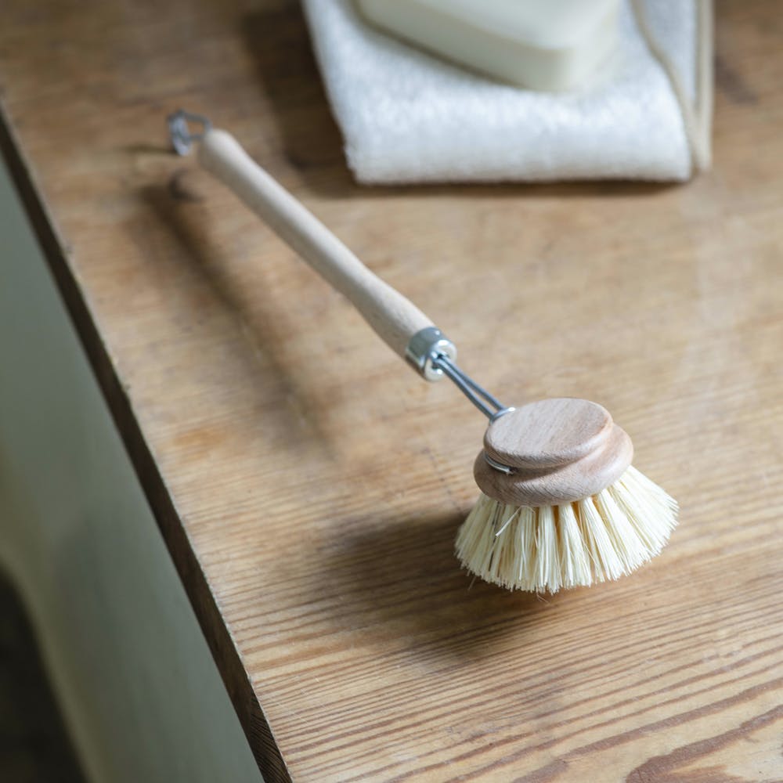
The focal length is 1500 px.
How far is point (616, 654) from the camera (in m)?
0.44
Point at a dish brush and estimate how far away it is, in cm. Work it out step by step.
Pixel: (525, 447)
Edge pixels: (180, 110), (630, 568)
Size in pixels = sqrt((630 - 180)^2 + (568 - 110)^2) = 642 px
Real size ≈ 18.7 cm
Distance = focal length * real size / size in pixels = 1500 * 18.7 / 642 = 43.7 cm
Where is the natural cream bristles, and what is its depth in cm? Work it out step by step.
Pixel: (568, 536)
Edge pixels: (458, 557), (676, 517)
Size in pixels = sqrt((676 - 458)^2 + (557 - 517)^2) = 222 px
Real size ≈ 6.4 cm
Distance = focal length * real size / size in pixels = 1500 * 6.4 / 222 = 43.2 cm
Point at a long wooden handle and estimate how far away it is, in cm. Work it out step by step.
Pixel: (313, 240)
Edge pixels: (203, 137), (412, 336)
Size in pixels = sqrt((412 - 203)^2 + (336 - 137)^2) = 289 px
Real size ≈ 10.0 cm
Distance = focal length * real size / size in pixels = 1500 * 10.0 / 289 = 51.9 cm
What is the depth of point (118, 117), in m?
0.65
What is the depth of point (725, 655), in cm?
43.8
